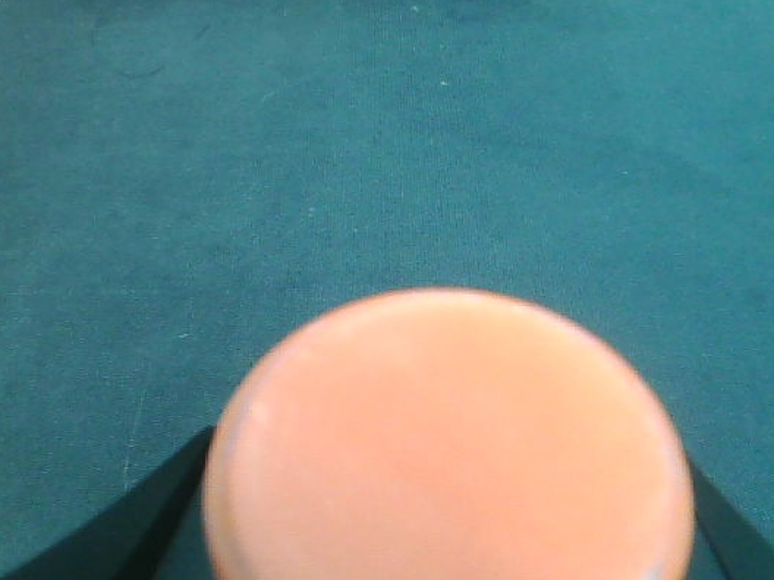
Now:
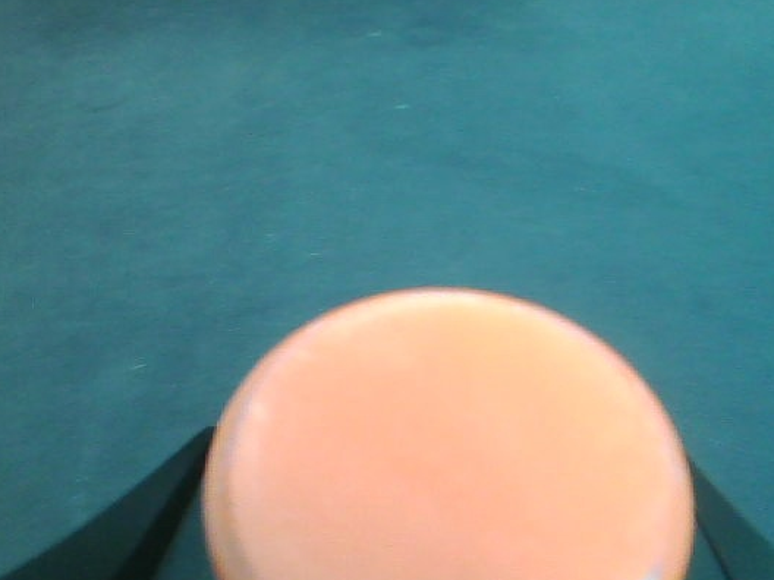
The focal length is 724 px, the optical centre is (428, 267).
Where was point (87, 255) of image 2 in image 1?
[126, 224]
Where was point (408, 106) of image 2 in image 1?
[450, 82]
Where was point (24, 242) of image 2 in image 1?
[63, 208]
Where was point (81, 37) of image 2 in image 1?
[117, 2]
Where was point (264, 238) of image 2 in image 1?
[305, 212]
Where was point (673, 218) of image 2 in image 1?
[723, 206]
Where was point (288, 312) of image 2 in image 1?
[330, 288]
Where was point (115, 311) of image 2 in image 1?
[155, 281]
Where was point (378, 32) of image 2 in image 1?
[420, 6]
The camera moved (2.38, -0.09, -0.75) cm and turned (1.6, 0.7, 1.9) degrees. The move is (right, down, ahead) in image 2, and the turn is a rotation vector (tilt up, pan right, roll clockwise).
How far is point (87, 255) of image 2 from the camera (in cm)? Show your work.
Match in image 1: (126, 224)
Lens distortion: small
Without the rotation = (126, 224) rotated by (-1.6, -0.7, -1.9) degrees = (115, 254)
Disparity in x = 115 - 87 = 28 px
Pixels from centre = 115 - 428 = -313 px
Depth = (focal length * move right - pixels from centre * move ahead) / disparity = (724 * 2.38 - (-313) * (-0.75)) / 28 = (1723.12 - 234.75) / 28 = 1488.37 / 28 = 53.2 cm
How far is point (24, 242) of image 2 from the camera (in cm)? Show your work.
Match in image 1: (63, 208)
Lens distortion: small
Without the rotation = (63, 208) rotated by (-1.6, -0.7, -1.9) degrees = (51, 240)
Disparity in x = 51 - 24 = 27 px
Pixels from centre = 51 - 428 = -377 px
Depth = (focal length * move right - pixels from centre * move ahead) / disparity = (724 * 2.38 - (-377) * (-0.75)) / 27 = (1723.12 - 282.75) / 27 = 1440.37 / 27 = 53.3 cm
